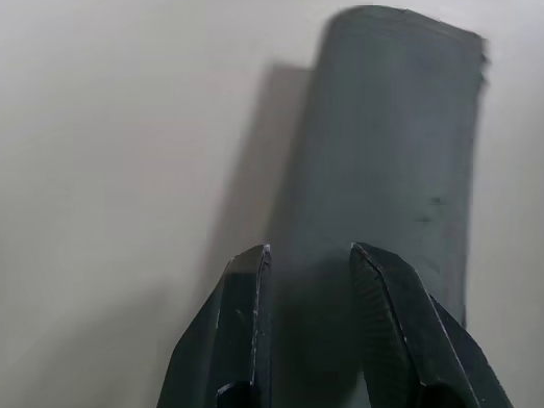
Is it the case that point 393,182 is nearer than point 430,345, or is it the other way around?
point 430,345

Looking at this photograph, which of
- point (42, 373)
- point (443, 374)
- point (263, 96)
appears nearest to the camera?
point (443, 374)

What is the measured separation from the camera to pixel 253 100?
0.15 metres

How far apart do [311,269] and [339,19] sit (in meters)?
0.09

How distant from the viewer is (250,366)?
0.191 ft

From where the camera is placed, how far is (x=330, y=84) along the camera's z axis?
0.13m

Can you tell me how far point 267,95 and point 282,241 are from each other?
6.8 centimetres

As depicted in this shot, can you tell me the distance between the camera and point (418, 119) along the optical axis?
12.7 centimetres

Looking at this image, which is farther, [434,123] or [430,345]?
[434,123]

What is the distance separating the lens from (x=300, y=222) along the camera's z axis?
0.11 metres

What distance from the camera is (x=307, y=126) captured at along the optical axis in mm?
129

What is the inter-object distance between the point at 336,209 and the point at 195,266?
0.05 m

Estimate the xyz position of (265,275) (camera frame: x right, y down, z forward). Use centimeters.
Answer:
(-0.1, 1.4, 8.1)

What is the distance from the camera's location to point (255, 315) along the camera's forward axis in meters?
0.07

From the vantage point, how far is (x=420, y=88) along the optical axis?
0.13 metres

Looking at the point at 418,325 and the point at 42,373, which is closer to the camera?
the point at 418,325

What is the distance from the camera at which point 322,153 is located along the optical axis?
4.81 inches

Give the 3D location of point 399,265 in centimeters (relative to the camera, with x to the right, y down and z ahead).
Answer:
(2.4, 1.2, 7.8)

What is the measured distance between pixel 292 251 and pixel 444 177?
52 mm

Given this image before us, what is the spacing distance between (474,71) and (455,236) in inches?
2.34

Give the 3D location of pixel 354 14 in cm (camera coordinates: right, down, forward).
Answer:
(2.8, -6.3, 13.9)

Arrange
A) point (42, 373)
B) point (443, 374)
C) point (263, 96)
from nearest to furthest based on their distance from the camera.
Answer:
point (443, 374) < point (42, 373) < point (263, 96)
